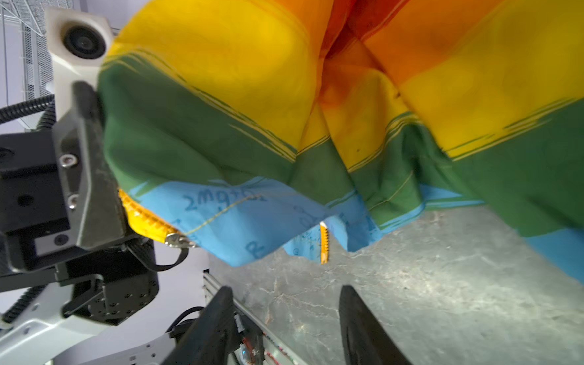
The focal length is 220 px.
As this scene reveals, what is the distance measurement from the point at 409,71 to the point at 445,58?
2.1 cm

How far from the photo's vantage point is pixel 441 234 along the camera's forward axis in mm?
167

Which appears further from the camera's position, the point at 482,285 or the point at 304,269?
the point at 304,269

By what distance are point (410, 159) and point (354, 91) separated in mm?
71

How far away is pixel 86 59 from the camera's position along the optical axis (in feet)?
0.385

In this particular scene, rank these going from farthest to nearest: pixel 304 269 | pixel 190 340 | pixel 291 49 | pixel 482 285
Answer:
pixel 304 269 → pixel 482 285 → pixel 291 49 → pixel 190 340

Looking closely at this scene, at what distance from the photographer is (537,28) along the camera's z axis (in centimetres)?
10.9

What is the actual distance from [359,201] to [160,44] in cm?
15.9

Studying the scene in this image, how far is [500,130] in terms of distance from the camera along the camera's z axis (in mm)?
123

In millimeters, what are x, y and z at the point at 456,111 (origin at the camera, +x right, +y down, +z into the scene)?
(100, -41, 137)

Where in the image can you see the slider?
(177, 238)

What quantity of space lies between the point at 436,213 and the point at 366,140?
0.234 ft

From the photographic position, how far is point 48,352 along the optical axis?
0.638 feet

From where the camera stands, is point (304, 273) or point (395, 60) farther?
point (304, 273)

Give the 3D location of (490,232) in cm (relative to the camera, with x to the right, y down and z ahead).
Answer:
(12.4, 2.9, 14.5)

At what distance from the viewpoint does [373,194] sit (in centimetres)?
18.1

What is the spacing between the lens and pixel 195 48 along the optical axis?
94 millimetres

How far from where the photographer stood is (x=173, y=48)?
91mm
